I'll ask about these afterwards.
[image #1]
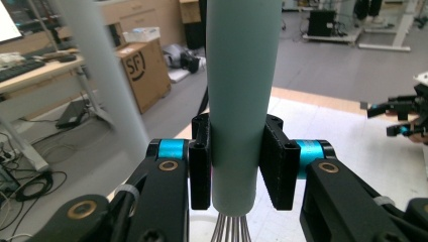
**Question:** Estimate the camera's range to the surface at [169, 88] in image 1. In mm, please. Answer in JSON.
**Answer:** {"value_mm": 2327}

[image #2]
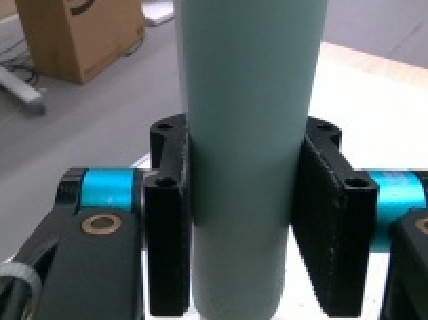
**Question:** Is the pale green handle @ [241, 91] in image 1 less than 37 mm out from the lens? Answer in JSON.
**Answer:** {"value": false}

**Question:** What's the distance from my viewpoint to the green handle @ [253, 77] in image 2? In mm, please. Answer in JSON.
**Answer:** {"value_mm": 79}

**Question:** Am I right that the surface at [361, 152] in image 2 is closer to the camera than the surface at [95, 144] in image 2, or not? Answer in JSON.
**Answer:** {"value": true}

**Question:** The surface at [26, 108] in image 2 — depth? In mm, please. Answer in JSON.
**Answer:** {"value_mm": 1837}

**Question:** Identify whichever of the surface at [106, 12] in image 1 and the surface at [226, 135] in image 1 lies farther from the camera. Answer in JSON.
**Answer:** {"value": "surface at [106, 12] in image 1"}

